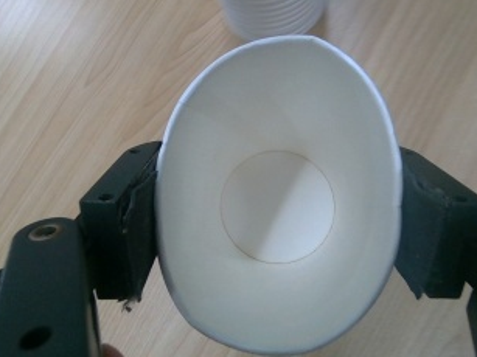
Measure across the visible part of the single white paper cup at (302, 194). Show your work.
True size ≈ 6.4 cm
Endpoints: (157, 194), (400, 194)
Size in pixels = 400 − 157 = 243 px
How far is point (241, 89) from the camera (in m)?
0.104
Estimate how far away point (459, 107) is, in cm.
19.7
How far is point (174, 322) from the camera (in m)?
0.205
